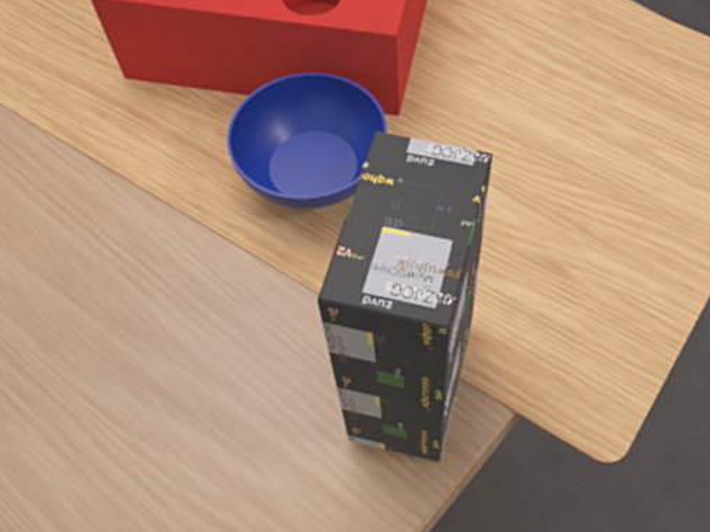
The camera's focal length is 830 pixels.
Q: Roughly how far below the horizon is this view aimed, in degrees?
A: 60 degrees
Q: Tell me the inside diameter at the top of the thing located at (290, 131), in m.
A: 0.083 m
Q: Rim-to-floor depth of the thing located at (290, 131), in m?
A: 0.029 m
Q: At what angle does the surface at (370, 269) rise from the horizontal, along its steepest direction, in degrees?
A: 0 degrees
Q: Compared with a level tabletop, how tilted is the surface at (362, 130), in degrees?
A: 50 degrees
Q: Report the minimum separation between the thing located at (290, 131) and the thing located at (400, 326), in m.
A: 0.054 m
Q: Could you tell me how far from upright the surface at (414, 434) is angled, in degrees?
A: 0 degrees
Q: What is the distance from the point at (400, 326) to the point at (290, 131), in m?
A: 0.237 m
